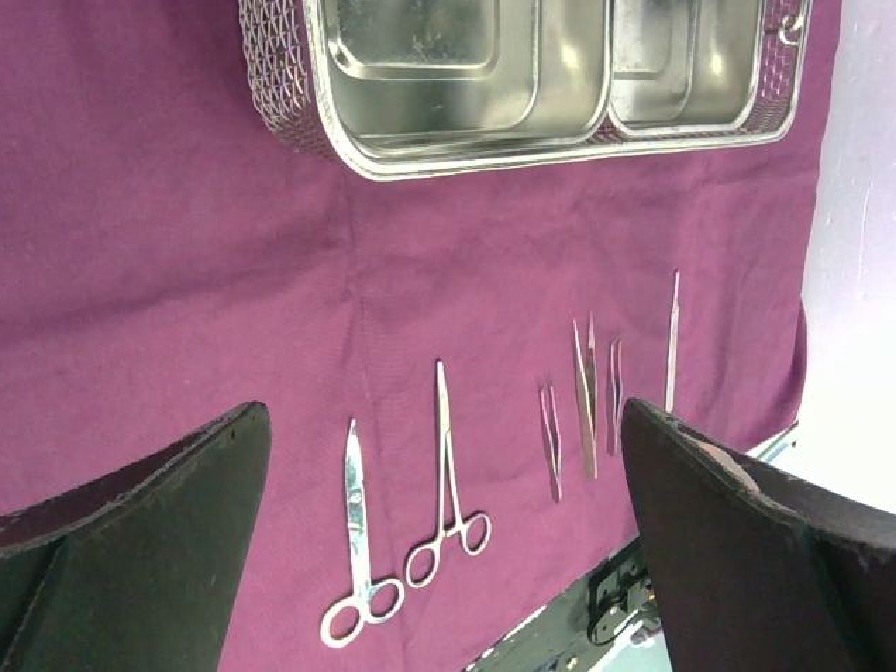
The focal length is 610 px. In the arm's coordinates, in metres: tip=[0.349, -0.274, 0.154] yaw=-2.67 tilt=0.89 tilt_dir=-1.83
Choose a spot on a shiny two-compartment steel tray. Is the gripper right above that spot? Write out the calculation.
Shiny two-compartment steel tray: pixel (421, 86)
Spot straight below the gripper: (232, 315)
Offset right in the picture ≈ 0.092 m
Offset up in the picture ≈ 0.095 m
Picture right, in the arm's axes = (cos(yaw), sin(yaw)) = (cos(-2.67), sin(-2.67)) = (-0.891, -0.454)
Picture up, in the arm's axes = (-sin(yaw), cos(yaw)) = (0.454, -0.891)
Move = offset right * picture right + offset up * picture up = 0.092 * (-0.891, -0.454) + 0.095 * (0.454, -0.891) = (-0.039, -0.126) m
Target = tip + move = (0.349, -0.274) + (-0.039, -0.126) = (0.310, -0.400) m
Distance to move = sqrt((-0.039)^2 + (-0.126)^2) = 0.132 m
Lined up (within 0.02 m)? 0.132 >= 0.02, so no
